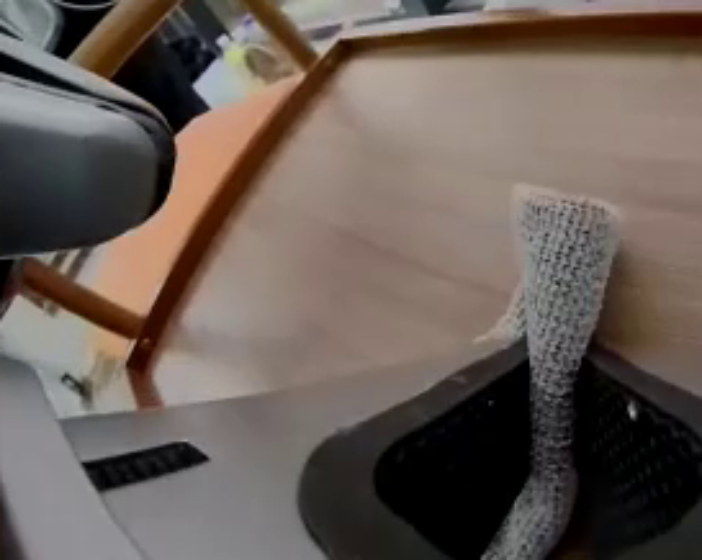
1. Tell me the distance from the viewpoint to pixel (435,101). Answer in cm. Just the number.
18.8
2. From the camera, how far is pixel (435,229), in cm? Just the number.
15.6
3. Work out which of pixel (315,219) and pixel (333,294) is closer to the camera.
pixel (333,294)
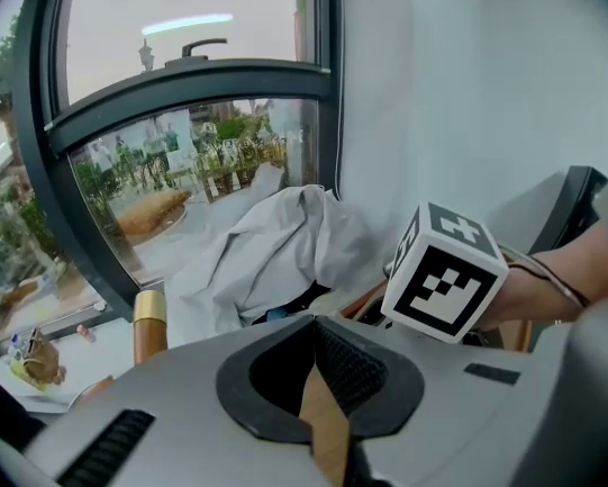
4. Tell me the distance from the viewpoint to pixel (342,154). Answer in cm. Just the number.
55.5
5. From the camera, how far is pixel (242,232), in cm? Just the number.
52.8
6. Work out which of pixel (161,144) and pixel (416,120) is closer to the camera.
pixel (416,120)
